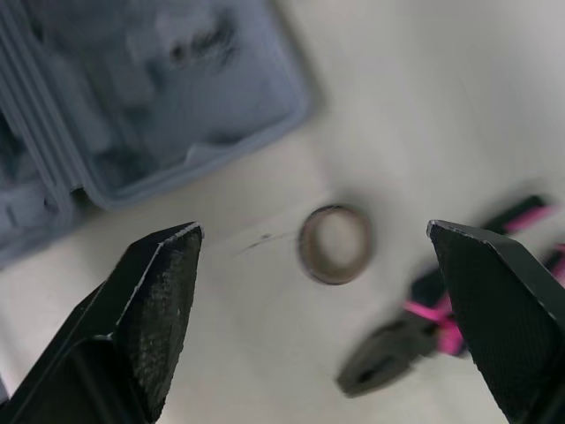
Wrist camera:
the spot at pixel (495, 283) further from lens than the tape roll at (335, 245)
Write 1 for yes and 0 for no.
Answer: 0
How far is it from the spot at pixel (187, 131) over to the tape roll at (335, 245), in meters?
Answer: It comes to 0.102 meters.
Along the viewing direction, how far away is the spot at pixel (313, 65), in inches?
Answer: The depth is 7.7 inches.
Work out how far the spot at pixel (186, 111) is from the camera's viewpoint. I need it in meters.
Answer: Roughly 0.182 meters.
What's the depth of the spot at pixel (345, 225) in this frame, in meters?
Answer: 0.198 meters.
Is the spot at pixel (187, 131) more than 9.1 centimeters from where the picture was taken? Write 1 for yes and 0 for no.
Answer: 1
